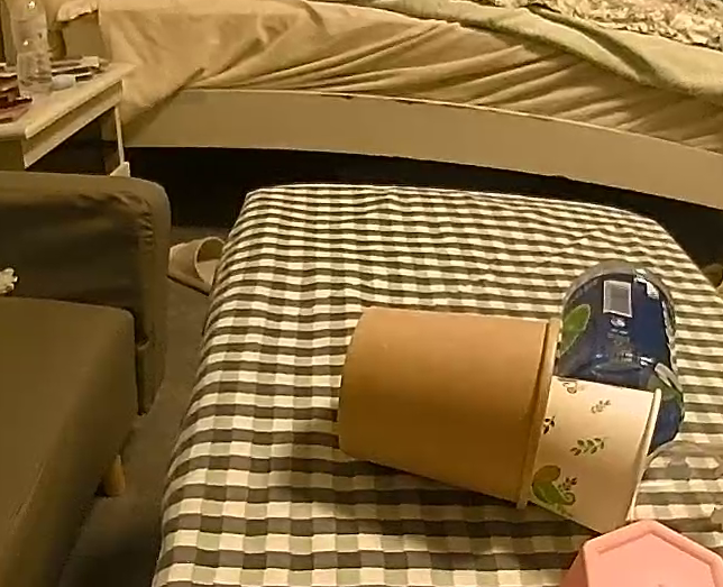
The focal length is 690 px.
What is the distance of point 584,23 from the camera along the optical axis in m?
1.40

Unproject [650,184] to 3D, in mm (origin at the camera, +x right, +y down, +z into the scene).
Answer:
(669, -277, 1510)

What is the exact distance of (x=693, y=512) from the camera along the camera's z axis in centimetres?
31.6

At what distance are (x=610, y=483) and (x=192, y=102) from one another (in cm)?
141.5

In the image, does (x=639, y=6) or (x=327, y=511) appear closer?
(x=327, y=511)

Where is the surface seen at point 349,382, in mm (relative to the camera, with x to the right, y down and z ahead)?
(-5, 38, 296)

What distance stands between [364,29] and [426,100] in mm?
204

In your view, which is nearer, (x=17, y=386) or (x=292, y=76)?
(x=17, y=386)

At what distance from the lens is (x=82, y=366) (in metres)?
0.72

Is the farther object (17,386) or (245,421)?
(17,386)

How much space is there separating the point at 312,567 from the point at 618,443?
0.14 meters

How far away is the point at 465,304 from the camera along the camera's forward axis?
0.47 meters

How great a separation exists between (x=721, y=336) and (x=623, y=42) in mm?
1125

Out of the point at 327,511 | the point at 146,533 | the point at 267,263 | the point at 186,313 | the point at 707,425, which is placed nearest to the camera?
the point at 327,511

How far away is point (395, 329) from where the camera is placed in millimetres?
305

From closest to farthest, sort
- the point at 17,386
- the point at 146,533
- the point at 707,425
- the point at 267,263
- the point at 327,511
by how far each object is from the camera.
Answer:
the point at 327,511 → the point at 707,425 → the point at 267,263 → the point at 17,386 → the point at 146,533

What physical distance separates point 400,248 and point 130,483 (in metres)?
0.63

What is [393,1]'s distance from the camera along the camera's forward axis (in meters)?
1.45

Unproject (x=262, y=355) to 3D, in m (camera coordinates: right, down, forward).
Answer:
(-0.058, 0.036, 0.401)

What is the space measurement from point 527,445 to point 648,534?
8.9cm

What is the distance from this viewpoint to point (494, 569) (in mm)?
279

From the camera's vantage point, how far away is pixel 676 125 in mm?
1446

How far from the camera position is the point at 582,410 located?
0.28m
